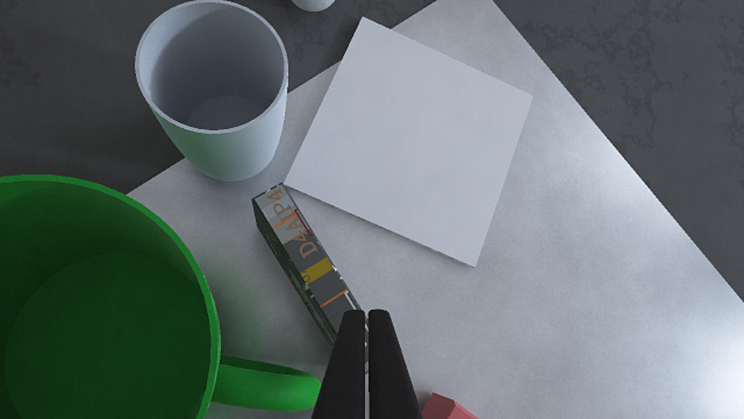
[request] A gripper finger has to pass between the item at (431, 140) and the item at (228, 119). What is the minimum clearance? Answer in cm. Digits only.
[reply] 1
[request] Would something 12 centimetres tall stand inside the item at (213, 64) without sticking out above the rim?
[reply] no
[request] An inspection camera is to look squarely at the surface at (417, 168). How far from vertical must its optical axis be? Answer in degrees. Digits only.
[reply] 0
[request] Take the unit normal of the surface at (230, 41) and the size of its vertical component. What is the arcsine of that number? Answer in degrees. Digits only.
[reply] 2
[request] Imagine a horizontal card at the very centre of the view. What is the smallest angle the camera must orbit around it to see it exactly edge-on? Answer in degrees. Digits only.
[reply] 73
